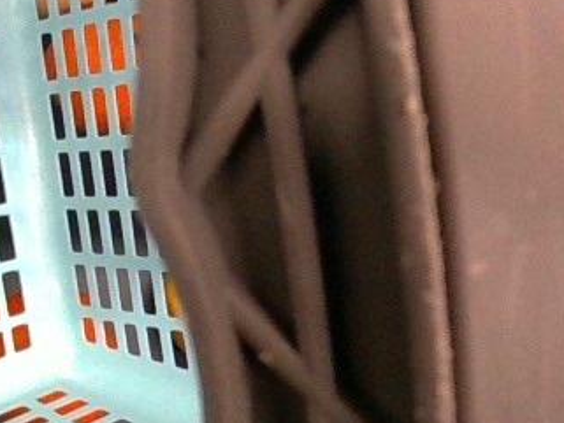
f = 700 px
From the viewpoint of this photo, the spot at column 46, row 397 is 31.4 cm away.
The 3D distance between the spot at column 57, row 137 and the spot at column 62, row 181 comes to 2.0 cm.
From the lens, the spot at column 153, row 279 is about 29.9 cm away.
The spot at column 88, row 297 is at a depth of 32.4 cm.
